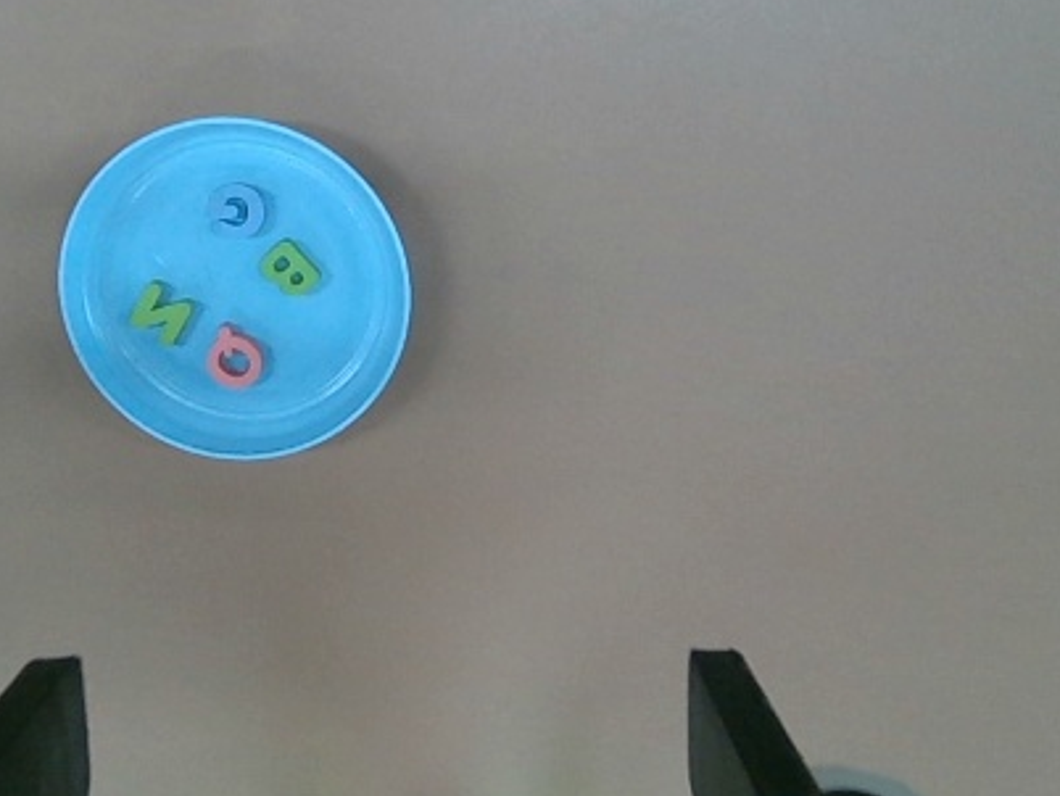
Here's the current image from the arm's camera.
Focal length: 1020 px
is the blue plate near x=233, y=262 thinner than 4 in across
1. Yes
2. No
2.
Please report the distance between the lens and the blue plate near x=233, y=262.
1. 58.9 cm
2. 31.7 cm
1.
